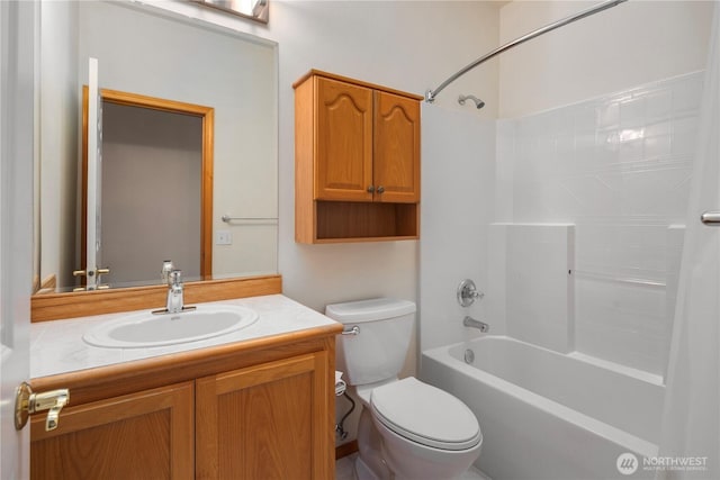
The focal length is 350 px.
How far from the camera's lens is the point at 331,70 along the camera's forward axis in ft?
5.83

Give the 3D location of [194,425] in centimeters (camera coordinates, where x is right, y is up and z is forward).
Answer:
(-44, -49, 93)

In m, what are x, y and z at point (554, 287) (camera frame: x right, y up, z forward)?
(1.17, -0.28, 2.11)

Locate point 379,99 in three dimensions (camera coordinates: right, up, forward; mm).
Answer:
(94, 669, 1672)

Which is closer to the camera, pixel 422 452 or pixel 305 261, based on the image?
pixel 422 452

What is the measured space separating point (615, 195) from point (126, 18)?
2401 millimetres

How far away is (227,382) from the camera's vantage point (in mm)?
970

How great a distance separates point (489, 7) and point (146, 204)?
2.55m

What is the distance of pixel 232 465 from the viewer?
3.22 ft

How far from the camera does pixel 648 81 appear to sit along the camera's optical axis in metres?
1.80

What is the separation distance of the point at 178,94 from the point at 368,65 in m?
0.98

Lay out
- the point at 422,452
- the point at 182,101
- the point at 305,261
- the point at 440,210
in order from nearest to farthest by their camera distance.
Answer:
the point at 422,452
the point at 182,101
the point at 305,261
the point at 440,210

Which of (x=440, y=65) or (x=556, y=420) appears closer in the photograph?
(x=556, y=420)

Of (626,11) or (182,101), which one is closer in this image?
(182,101)

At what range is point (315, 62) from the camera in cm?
172

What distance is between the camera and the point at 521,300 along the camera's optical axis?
2.29 m

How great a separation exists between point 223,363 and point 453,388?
4.37ft

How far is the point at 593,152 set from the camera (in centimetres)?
198

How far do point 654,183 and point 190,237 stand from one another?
2211 mm

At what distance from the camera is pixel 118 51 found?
1314 millimetres

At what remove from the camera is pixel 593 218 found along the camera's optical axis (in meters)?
1.98

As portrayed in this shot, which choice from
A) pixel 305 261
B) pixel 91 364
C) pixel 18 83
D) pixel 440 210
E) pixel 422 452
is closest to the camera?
pixel 18 83

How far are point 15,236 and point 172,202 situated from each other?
3.29ft
